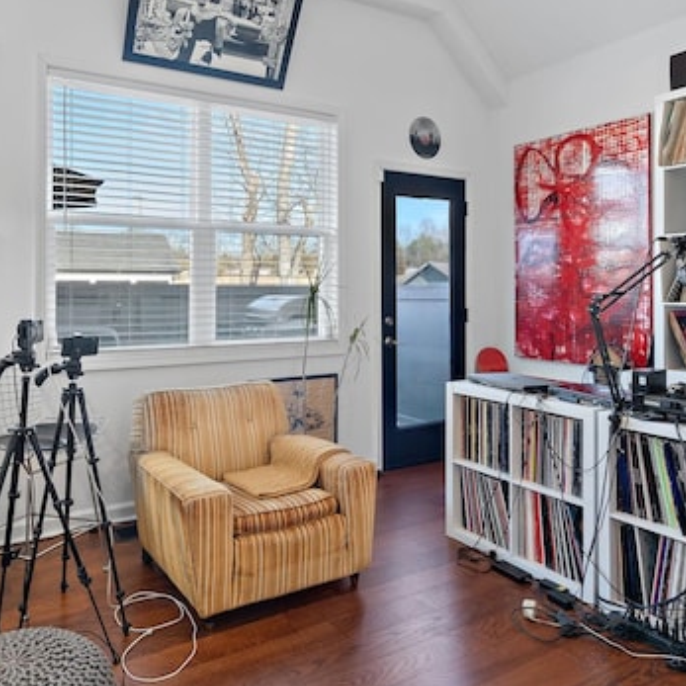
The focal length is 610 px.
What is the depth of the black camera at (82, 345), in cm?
222.5
